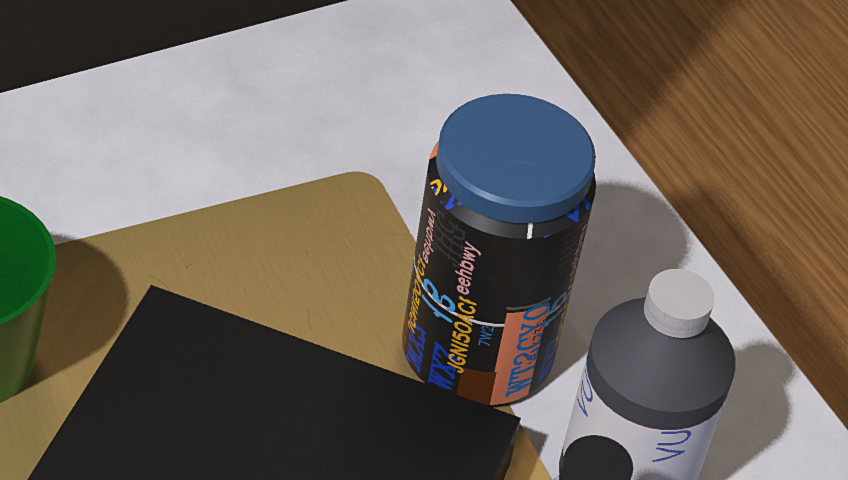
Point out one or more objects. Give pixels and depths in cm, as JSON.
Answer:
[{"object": "bottle", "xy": [657, 378], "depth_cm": 90.6}]

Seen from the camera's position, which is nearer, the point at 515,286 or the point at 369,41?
the point at 515,286

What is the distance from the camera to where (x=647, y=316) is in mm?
904

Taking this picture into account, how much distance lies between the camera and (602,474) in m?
0.85

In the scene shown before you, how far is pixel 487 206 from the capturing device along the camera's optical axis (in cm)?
91.5

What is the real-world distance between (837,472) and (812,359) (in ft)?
3.26

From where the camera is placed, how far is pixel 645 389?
0.91m

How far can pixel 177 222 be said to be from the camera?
3.559 feet

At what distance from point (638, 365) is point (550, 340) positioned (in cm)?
9.8

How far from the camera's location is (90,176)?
1102 millimetres

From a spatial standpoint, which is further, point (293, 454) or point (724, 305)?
point (724, 305)

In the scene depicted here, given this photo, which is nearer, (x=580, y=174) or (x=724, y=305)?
(x=580, y=174)

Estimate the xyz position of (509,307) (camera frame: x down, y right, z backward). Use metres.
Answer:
(0.032, 0.041, -0.959)

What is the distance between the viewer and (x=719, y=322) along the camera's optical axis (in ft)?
3.54

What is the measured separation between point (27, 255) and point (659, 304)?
1.037ft

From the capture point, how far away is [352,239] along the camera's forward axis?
109.0 centimetres

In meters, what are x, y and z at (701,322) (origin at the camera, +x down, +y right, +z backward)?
(0.037, 0.125, -0.896)

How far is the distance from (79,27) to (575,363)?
418mm
